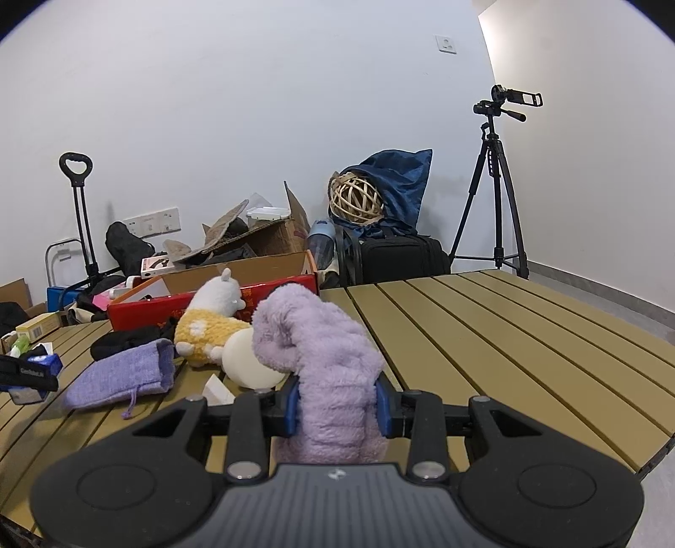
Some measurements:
is the spot at [326, 161] behind the spot at [437, 381] depth-wise
yes
Give me the depth of the spot at [263, 140]. (in millimetres) Just the number.
1025
From where this photo was taken, how far away is the spot at [509, 135]? (in millimetres) Just the number.
2210
